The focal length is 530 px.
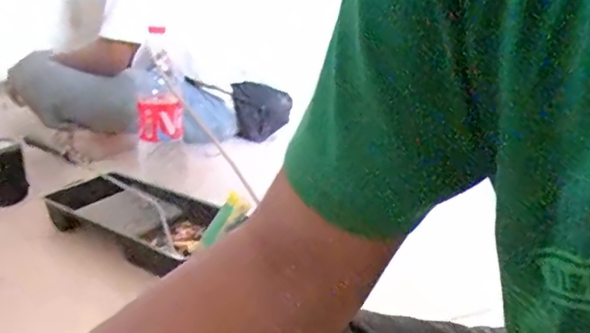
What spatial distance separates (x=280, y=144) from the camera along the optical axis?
1.404 m

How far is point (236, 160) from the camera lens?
1317 mm

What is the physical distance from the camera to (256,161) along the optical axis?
4.445 ft

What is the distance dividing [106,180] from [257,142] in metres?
0.462

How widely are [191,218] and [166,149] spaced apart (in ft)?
0.664

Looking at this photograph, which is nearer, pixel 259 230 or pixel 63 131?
pixel 259 230

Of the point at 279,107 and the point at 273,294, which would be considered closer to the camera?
the point at 273,294

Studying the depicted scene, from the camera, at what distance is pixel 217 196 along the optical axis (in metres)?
1.283

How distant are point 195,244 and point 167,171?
0.308 metres

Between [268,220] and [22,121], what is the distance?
1560 millimetres

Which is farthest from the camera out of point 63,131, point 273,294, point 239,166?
point 239,166

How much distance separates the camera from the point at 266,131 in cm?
138.7

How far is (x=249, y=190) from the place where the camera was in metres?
1.317

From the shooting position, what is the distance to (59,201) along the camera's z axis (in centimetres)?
88.2

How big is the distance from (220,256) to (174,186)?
0.856 m

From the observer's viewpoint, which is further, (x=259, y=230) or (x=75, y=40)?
(x=75, y=40)

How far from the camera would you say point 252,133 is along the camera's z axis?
1.365m

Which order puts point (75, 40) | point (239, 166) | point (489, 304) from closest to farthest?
point (489, 304)
point (239, 166)
point (75, 40)

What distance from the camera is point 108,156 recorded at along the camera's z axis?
122.5cm

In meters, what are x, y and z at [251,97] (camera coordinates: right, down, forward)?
(-0.111, -0.177, 1.364)

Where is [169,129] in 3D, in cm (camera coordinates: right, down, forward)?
(-22.6, -6.6, 95.6)

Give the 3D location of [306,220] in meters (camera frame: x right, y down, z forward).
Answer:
(0.007, 0.033, 0.320)

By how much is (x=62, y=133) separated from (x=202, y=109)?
316mm
